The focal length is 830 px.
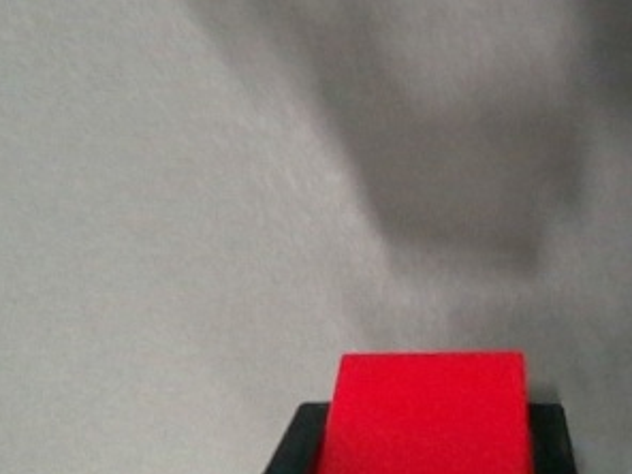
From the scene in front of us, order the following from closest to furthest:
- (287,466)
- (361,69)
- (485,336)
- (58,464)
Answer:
(287,466) < (361,69) < (485,336) < (58,464)

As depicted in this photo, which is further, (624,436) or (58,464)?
(58,464)

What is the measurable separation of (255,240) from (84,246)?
39 millimetres

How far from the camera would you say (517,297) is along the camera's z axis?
190 mm

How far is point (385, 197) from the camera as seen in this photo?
17.9 cm

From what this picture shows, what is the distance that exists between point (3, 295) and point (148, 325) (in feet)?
0.110

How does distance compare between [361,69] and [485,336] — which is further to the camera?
[485,336]

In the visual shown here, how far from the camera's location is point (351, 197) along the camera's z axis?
180 mm

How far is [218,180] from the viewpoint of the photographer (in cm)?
18.2

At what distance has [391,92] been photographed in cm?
16.3

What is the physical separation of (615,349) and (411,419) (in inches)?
3.08

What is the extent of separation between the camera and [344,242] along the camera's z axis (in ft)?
0.615

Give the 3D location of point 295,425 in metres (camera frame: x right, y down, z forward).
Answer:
(-0.003, 0.034, 0.154)

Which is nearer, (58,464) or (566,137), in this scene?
(566,137)

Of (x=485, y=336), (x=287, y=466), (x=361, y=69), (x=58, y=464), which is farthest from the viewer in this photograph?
(x=58, y=464)

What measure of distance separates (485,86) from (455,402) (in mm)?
61

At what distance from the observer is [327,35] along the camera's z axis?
158 mm

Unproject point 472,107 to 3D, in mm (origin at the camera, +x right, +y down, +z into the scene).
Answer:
(31, -26, 163)

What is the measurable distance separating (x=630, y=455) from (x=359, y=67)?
0.133m

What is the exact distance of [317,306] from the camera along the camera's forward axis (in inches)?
7.87

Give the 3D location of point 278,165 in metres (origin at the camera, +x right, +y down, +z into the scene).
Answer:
(-0.007, -0.015, 0.178)

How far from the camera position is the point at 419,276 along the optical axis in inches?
7.50

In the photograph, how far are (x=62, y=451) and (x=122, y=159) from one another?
0.326 ft
